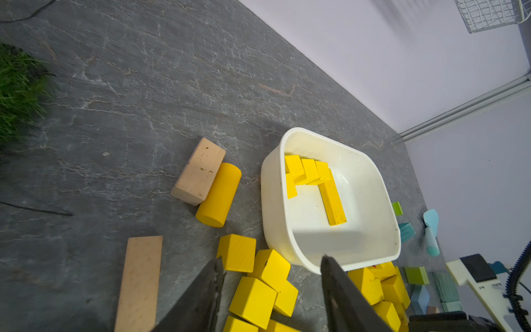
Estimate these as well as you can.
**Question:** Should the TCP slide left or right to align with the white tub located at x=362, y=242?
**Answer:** Right.

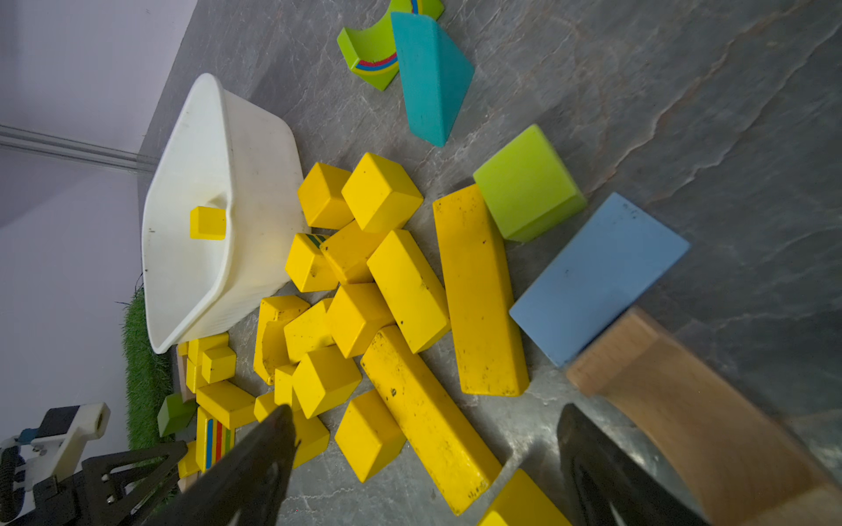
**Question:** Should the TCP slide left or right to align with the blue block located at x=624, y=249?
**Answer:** Right.

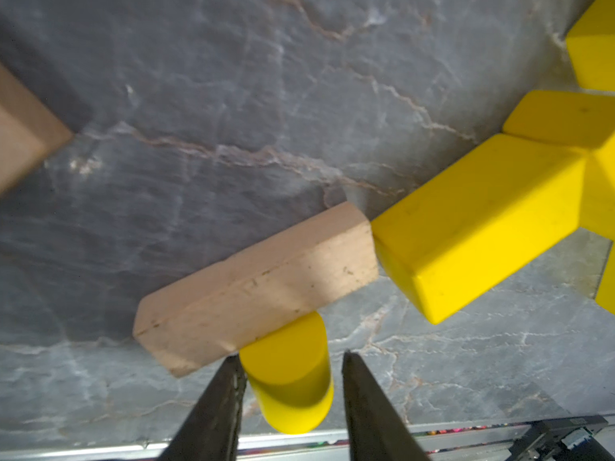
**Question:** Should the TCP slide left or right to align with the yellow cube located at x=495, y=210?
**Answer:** Right.

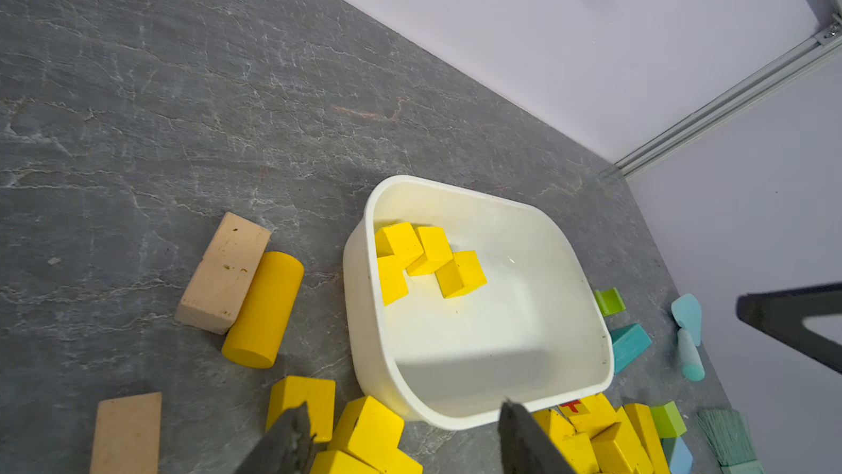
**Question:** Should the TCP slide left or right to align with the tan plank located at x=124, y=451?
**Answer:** Left.

